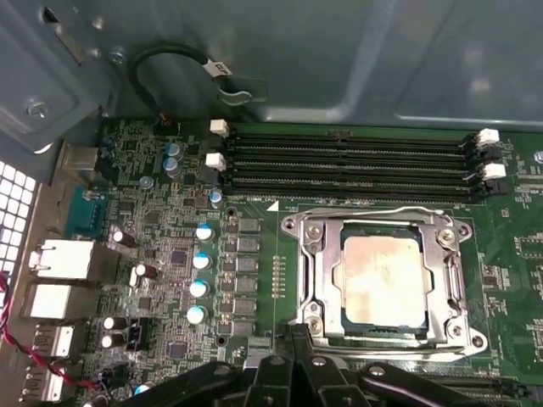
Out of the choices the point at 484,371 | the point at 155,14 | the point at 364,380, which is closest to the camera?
the point at 364,380

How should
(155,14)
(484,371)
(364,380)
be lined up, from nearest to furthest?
(364,380), (155,14), (484,371)

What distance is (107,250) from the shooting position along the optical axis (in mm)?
165

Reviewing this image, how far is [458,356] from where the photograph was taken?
0.530 ft

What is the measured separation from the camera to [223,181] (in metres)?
0.177

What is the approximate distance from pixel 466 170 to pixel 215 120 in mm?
143

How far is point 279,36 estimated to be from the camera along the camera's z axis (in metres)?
0.144

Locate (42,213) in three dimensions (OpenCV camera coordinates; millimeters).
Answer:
(-105, 3, 154)

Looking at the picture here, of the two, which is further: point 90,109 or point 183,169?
point 183,169

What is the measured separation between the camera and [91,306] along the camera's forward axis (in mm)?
164

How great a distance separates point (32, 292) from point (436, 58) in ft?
0.677

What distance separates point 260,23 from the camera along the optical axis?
0.138 m

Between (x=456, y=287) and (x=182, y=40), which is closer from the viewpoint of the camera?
(x=182, y=40)

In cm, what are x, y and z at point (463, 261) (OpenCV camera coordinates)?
(10.3, 2.9, 17.7)

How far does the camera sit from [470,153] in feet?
0.610

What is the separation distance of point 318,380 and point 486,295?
0.402 ft

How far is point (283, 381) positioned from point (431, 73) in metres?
0.149

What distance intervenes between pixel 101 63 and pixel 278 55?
0.079m

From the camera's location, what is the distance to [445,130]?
19.8cm

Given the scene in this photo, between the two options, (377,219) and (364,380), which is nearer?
(364,380)

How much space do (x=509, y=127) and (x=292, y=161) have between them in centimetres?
13.1

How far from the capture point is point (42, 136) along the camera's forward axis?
0.141 m

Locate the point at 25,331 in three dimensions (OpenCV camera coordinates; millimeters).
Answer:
(-106, 55, 145)
